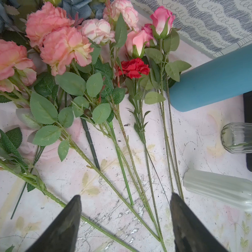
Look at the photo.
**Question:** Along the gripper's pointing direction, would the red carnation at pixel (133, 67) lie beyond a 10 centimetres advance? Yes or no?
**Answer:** yes

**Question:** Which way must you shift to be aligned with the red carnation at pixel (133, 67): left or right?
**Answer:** right

